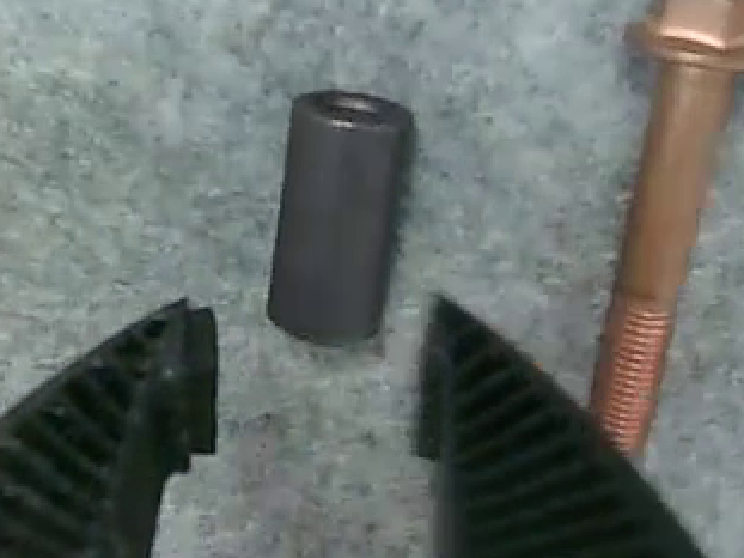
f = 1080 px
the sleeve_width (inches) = 0.7
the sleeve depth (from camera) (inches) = 6.1
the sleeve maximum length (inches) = 1.5
